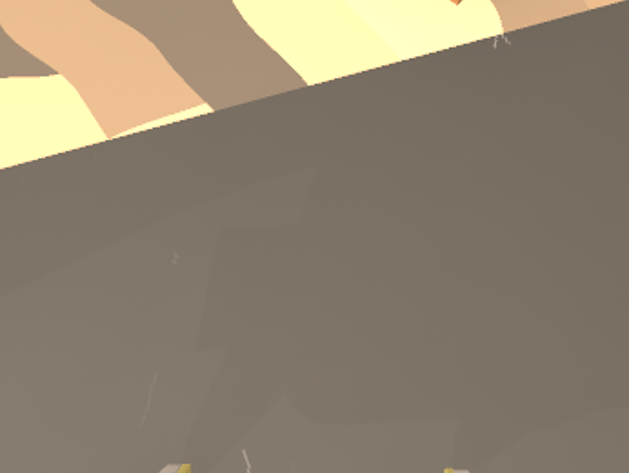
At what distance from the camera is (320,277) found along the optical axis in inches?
7.43

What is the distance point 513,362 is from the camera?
0.18m

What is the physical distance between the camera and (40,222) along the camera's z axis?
191mm

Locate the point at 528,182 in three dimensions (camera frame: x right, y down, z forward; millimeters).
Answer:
(57, -14, 204)

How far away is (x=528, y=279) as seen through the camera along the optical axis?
0.19 m

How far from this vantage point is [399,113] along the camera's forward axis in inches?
8.31

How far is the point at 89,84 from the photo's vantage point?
210 millimetres

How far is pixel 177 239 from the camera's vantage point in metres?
0.19

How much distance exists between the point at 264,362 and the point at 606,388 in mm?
82

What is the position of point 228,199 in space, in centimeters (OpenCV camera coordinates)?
(-2.2, -0.9, 19.7)

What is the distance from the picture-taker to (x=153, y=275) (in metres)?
0.19

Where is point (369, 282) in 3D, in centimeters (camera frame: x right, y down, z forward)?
(1.4, 1.1, 18.9)

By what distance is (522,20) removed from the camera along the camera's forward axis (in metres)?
0.23
